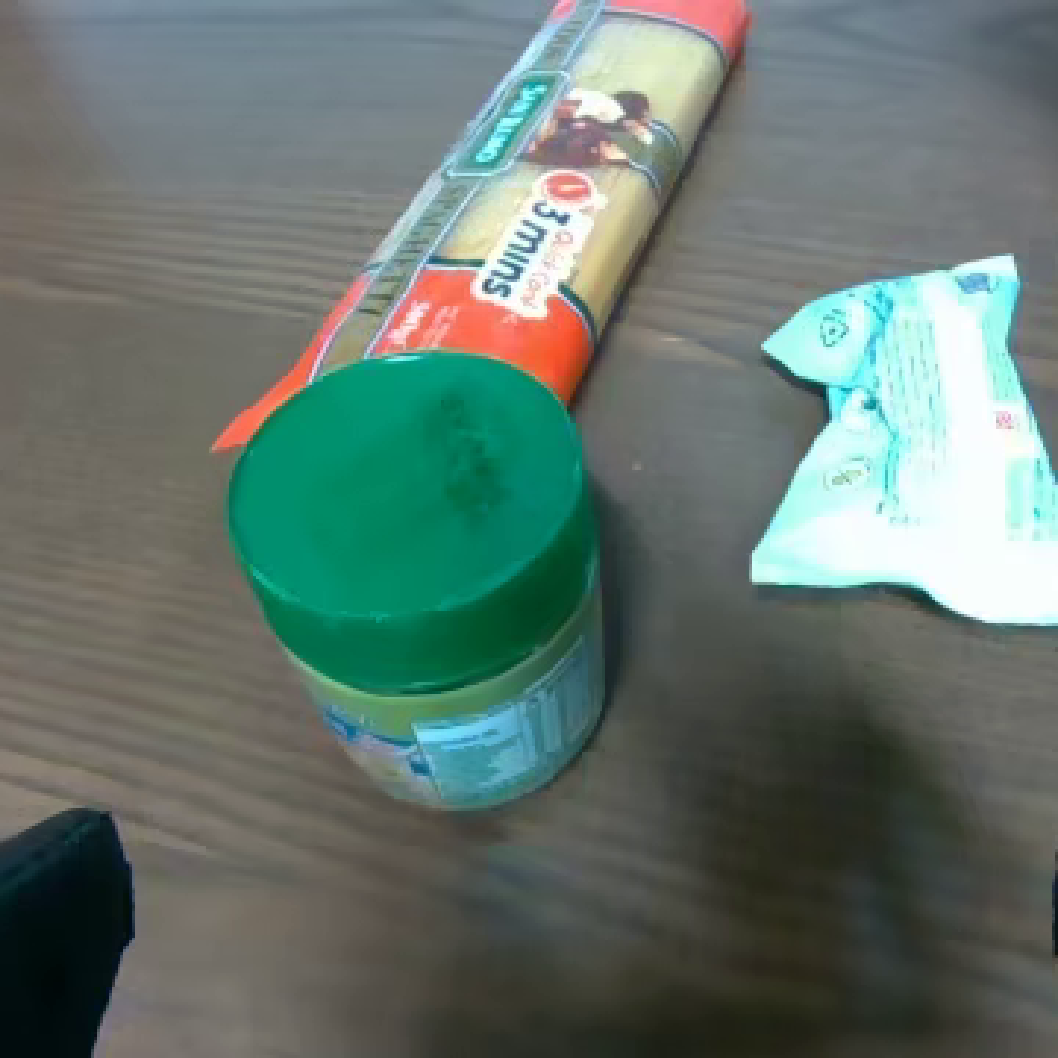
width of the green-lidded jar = 5.9 cm.
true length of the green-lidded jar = 9.7 cm.
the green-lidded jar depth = 17.1 cm.
